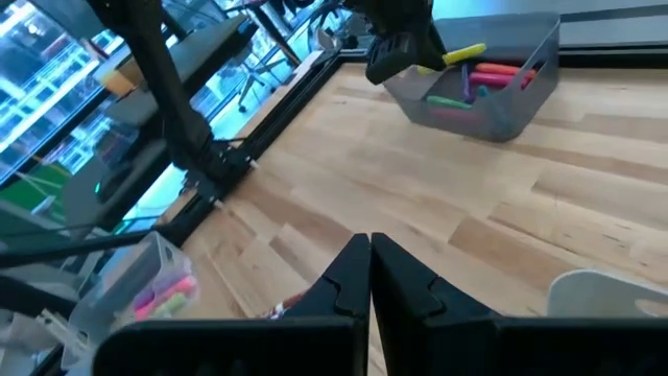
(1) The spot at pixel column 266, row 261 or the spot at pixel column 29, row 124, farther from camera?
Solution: spot at pixel column 29, row 124
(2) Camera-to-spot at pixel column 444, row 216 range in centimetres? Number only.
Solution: 38.7
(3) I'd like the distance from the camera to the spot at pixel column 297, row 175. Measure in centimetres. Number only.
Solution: 60.0
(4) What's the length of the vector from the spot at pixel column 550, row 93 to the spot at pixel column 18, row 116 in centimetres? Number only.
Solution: 378.0
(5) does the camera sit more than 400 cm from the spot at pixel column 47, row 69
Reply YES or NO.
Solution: NO
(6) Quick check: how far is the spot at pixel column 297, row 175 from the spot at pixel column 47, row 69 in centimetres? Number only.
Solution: 333.6
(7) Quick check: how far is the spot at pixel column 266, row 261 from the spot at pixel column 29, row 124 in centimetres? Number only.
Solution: 346.6
